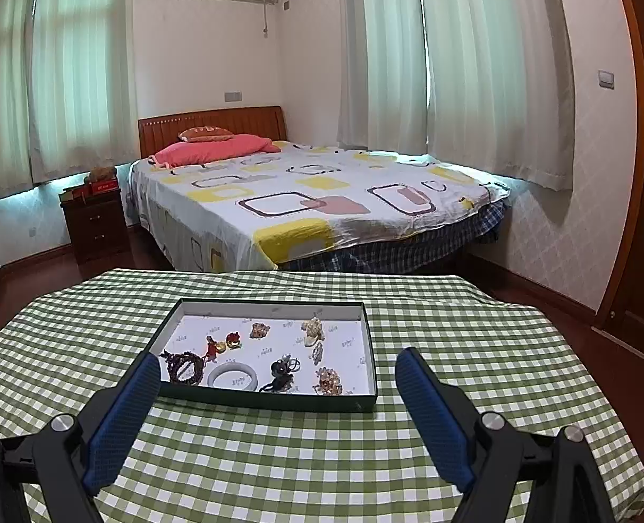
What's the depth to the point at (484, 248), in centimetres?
177

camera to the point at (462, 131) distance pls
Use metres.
1.59

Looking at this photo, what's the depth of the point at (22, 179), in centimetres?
156

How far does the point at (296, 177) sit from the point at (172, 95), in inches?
70

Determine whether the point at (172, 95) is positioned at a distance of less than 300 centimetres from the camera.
Yep.

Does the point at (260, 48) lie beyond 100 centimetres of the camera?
Yep.

